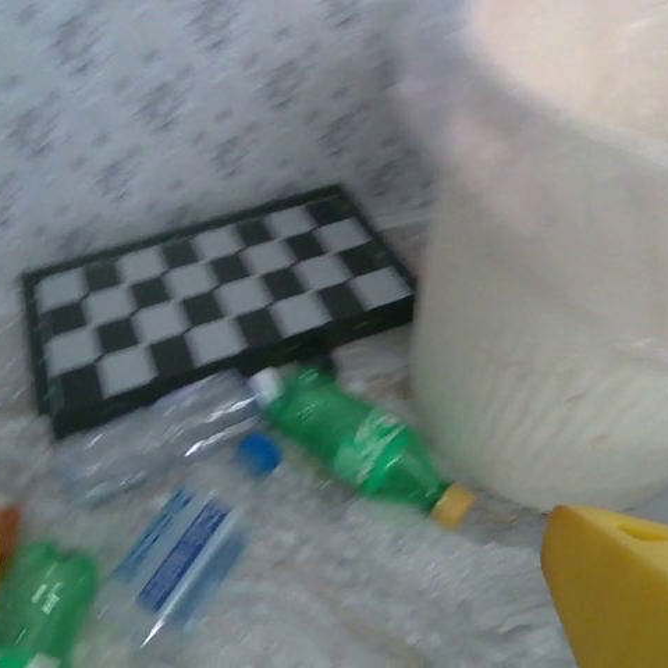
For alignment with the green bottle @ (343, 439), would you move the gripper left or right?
right
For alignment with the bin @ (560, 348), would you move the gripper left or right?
right
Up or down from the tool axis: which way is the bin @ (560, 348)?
down
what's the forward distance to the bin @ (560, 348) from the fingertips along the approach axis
about 0.173 meters
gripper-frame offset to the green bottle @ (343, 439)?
right 0.056 meters, down 0.164 meters, forward 0.252 meters
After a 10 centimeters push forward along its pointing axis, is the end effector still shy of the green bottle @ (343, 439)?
yes
